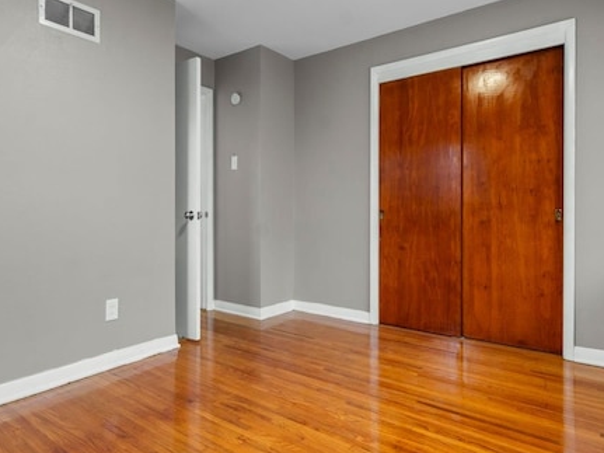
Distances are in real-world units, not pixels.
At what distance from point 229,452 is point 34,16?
2.42 meters

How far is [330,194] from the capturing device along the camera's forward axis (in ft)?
12.7

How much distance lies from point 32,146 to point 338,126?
2.39m

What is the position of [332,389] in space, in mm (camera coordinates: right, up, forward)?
(179, -902, 2300)

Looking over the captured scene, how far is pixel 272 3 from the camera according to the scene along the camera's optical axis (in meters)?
2.99

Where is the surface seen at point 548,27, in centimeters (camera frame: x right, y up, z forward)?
(166, 134, 263)

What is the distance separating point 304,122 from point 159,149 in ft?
5.24

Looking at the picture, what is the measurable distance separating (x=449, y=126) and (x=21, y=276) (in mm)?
2989

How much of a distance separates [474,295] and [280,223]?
1867 millimetres

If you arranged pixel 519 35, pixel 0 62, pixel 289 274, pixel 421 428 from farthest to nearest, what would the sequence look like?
pixel 289 274 → pixel 519 35 → pixel 0 62 → pixel 421 428

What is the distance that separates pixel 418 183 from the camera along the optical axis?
132 inches

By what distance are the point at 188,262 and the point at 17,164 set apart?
1.29 metres

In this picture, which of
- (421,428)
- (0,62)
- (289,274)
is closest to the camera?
(421,428)

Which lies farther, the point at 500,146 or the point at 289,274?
the point at 289,274

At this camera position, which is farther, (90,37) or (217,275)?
(217,275)

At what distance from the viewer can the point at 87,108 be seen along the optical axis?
99.7 inches

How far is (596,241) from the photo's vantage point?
250 centimetres

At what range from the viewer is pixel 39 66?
2322 millimetres

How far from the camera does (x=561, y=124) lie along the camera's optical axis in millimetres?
2679

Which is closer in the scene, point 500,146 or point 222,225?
point 500,146

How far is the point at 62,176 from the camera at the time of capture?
2.43m

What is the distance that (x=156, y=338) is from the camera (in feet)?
9.62

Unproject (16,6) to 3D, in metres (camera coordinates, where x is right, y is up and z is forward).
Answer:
(-1.49, 1.15, 2.24)
